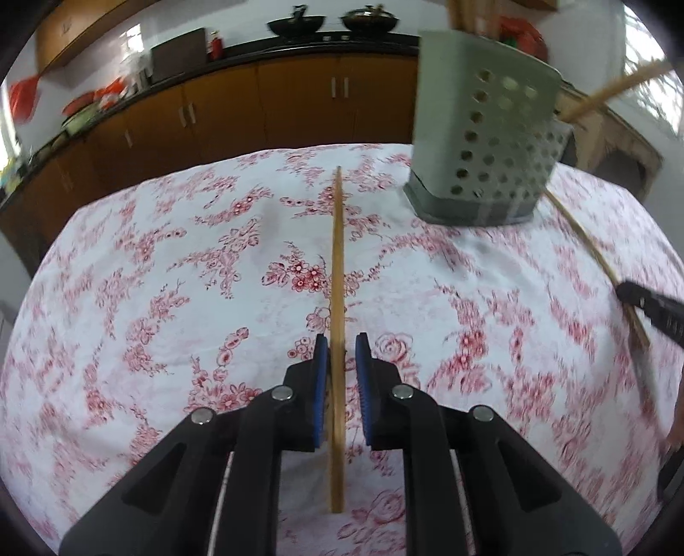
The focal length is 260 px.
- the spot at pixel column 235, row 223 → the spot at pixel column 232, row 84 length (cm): 119.6
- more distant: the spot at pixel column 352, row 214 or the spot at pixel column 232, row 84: spot at pixel column 232, row 84
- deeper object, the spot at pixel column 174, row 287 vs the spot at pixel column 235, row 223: spot at pixel column 235, row 223
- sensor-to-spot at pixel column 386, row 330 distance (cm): 13.8
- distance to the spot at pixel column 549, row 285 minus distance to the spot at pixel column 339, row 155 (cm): -11.5
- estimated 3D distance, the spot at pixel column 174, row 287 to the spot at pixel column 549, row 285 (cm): 27.6
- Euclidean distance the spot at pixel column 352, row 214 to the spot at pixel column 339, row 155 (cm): 11.0
